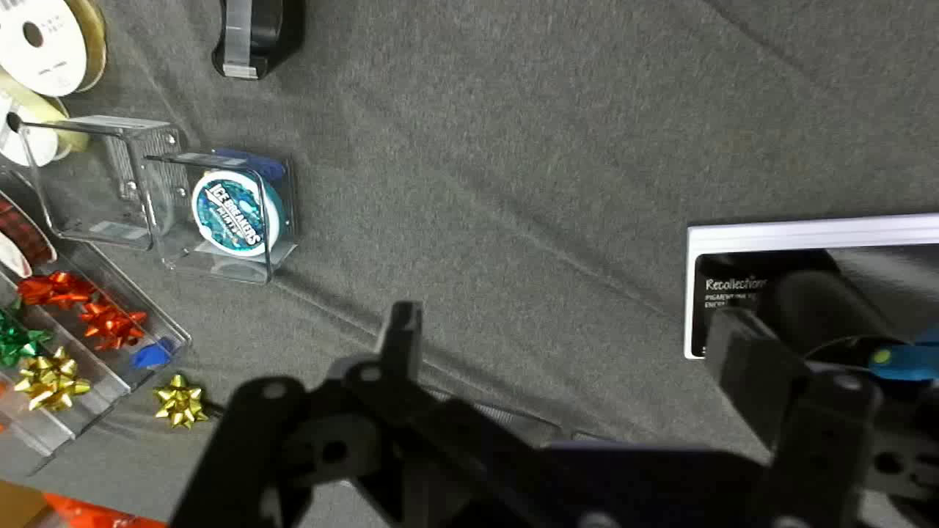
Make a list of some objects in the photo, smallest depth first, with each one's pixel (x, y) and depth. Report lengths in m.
black tape dispenser: [256, 36]; 0.381 m
round mint container: [227, 212]; 0.456 m
clear plastic tray: [171, 181]; 0.465 m
clear plastic tray: [94, 193]; 0.531 m
red gift bow: [62, 289]; 0.563 m
red gift bow: [117, 328]; 0.579 m
clear plastic tray: [33, 438]; 0.595 m

